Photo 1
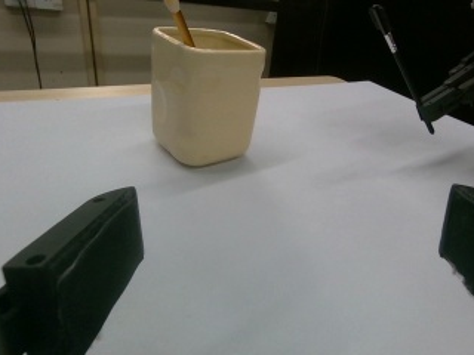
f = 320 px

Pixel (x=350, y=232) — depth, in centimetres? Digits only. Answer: 26.0
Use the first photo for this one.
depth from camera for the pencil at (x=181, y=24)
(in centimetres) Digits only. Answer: 24.4
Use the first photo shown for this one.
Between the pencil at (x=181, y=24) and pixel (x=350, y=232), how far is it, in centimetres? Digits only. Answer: 21.1
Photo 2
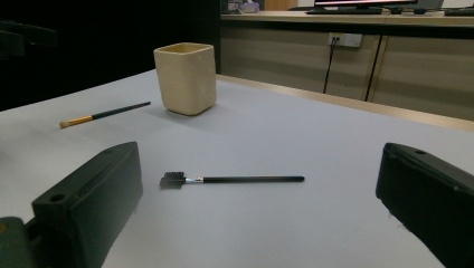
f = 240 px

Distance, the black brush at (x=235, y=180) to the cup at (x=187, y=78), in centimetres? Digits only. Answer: 19.7
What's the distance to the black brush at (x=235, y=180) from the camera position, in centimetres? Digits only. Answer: 27.6
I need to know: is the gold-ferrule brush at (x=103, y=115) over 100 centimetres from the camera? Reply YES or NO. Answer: NO
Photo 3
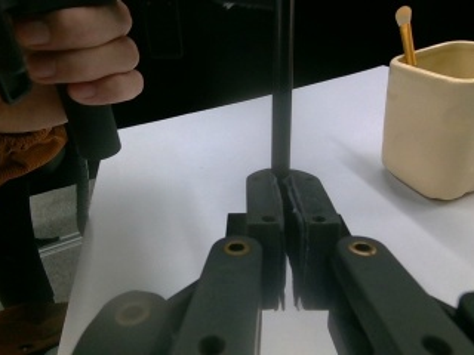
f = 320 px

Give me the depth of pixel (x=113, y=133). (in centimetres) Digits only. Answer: 19.1
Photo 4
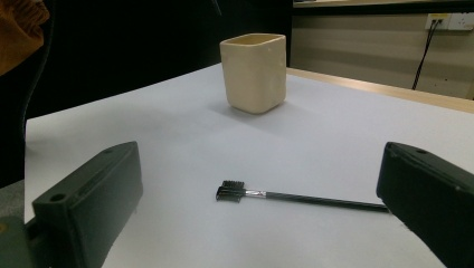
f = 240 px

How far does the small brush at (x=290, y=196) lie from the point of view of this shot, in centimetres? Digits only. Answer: 22.9
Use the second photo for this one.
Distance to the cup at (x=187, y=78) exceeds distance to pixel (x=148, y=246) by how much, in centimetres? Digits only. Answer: 18.2
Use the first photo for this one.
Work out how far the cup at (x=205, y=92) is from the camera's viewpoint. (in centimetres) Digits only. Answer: 26.4
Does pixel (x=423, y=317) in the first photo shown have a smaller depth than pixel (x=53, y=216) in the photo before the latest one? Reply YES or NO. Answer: YES
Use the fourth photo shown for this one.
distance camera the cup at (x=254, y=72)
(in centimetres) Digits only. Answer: 34.9
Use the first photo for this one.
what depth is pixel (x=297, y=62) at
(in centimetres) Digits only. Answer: 150.9
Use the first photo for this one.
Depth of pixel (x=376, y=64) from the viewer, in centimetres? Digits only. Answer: 127.5
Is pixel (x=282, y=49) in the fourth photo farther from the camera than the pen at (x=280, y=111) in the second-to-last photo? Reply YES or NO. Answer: YES
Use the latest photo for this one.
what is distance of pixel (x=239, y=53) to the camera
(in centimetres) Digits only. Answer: 34.5
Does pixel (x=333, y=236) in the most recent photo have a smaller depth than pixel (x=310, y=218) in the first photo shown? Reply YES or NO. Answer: YES
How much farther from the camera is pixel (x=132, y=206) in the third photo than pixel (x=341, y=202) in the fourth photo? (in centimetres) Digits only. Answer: 12.9
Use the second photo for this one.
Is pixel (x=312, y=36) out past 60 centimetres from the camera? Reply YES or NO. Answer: YES
